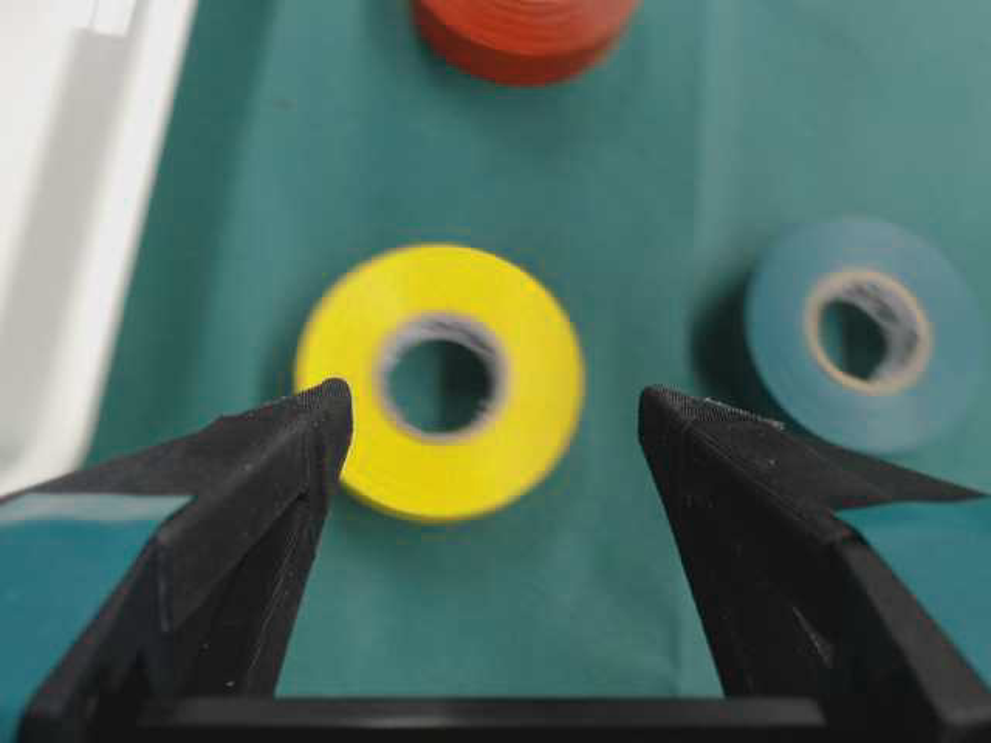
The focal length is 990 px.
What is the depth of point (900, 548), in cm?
9.0
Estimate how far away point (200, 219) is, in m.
0.28
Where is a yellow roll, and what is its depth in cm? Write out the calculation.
Location: (421, 293)
Edge pixels: (382, 255), (508, 504)
Span in the image = √((508 − 382)² + (504 − 255)²) = 279 px
Actual span ≈ 7.4 cm
Depth = focal length × actual span / span in the image = 990 × 7.4 / 279 = 26.3 cm
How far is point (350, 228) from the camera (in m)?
0.28
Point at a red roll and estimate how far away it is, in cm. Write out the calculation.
Location: (511, 42)
Edge pixels: (428, 42), (612, 42)
Span in the image = 612 − 428 = 184 px
Actual span ≈ 5.6 cm
Depth = focal length × actual span / span in the image = 990 × 5.6 / 184 = 30.1 cm
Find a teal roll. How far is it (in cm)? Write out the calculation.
Location: (869, 263)
Edge pixels: (786, 235), (942, 431)
Span in the image = √((942 − 786)² + (431 − 235)²) = 251 px
Actual span ≈ 6.9 cm
Depth = focal length × actual span / span in the image = 990 × 6.9 / 251 = 27.2 cm
